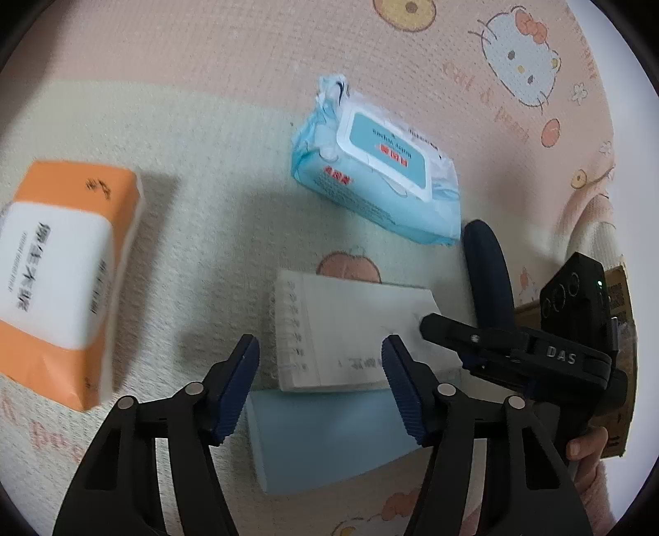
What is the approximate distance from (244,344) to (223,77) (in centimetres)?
22.1

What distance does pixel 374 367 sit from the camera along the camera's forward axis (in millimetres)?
134

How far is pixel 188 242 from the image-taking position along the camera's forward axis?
12.1 centimetres

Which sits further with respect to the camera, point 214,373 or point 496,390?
point 496,390

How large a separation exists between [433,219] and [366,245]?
5.7cm

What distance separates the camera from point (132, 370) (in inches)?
3.52

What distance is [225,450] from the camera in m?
0.099

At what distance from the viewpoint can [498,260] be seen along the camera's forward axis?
0.239 meters

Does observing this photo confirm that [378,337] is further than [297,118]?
No

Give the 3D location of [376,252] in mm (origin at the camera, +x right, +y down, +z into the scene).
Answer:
(36, -16, 181)

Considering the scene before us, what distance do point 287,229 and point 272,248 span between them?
0.053 ft

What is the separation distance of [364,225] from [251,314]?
0.104 m

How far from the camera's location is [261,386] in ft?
0.391

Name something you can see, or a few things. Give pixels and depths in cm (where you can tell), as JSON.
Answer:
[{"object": "crinkled blue wipes pack", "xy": [379, 169], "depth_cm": 15.3}, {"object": "blocky orange tissue pack", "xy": [66, 280]}]

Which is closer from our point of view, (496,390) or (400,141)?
(400,141)

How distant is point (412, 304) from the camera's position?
170 millimetres

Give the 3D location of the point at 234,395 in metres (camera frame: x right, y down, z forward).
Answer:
(-0.033, 0.043, 0.079)

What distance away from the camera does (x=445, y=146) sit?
0.797 feet
